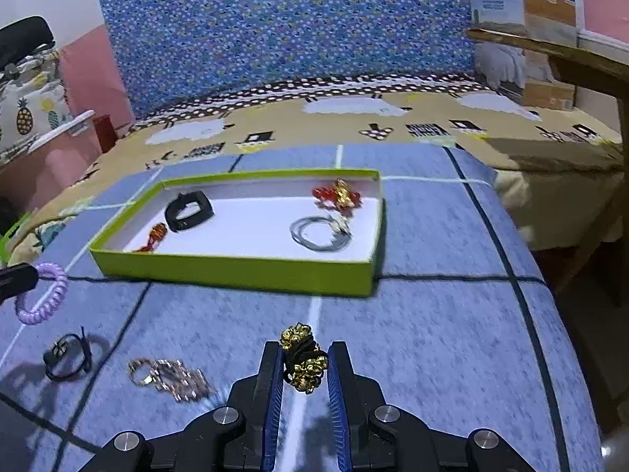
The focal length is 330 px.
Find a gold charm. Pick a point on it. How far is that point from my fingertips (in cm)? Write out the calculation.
Where the fingertips would meet: at (304, 360), depth ≈ 12.9 cm
Gold charm: at (303, 356), depth ≈ 12.6 cm
Ahead = object depth - fingertip depth = 12.6 - 12.9 = -0.3 cm
Right of the fingertips ≈ -0.1 cm
Down from the fingertips ≈ -0.3 cm
Straight-line distance = √(ahead² + right² + down²) = √((-0.3)² + (-0.1)² + (-0.3)²) = 0.4 cm
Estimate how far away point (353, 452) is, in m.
0.068
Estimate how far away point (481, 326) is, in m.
0.195
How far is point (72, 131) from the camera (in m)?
0.913
